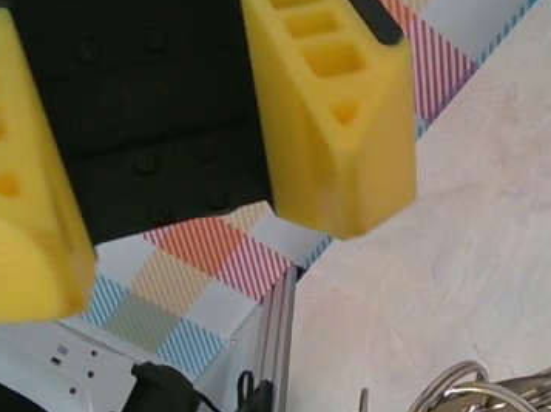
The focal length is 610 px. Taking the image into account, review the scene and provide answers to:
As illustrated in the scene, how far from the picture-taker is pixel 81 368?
20.10 inches

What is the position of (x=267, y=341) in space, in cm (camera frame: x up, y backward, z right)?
(-16.6, -73.6, -0.9)

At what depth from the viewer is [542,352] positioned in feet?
1.02

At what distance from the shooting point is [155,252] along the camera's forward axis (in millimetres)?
839

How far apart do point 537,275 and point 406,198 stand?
277mm

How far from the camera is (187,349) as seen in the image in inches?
36.06

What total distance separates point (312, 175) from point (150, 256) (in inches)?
29.66

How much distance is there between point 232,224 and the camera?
0.81 meters

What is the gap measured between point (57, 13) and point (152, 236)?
2.288ft

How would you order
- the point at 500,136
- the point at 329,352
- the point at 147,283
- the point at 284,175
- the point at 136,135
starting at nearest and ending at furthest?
the point at 284,175 < the point at 136,135 < the point at 500,136 < the point at 329,352 < the point at 147,283

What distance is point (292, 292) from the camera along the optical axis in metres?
0.78

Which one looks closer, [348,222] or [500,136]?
[348,222]

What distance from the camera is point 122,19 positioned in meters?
0.15

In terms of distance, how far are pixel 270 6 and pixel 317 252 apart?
27.82 inches

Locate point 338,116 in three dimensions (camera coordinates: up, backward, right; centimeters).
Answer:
(1.5, -10.4, 1.1)

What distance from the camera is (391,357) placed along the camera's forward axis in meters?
0.45

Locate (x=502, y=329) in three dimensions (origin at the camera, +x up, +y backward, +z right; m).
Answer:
(-0.075, -0.353, 0.138)

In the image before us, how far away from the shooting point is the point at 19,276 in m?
0.09

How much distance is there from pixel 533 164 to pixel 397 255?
0.16 metres

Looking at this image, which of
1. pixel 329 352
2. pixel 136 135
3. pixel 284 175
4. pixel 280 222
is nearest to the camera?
pixel 284 175

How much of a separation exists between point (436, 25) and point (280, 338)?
1.304 feet

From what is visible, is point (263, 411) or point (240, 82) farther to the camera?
point (263, 411)

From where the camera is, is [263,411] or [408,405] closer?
[408,405]
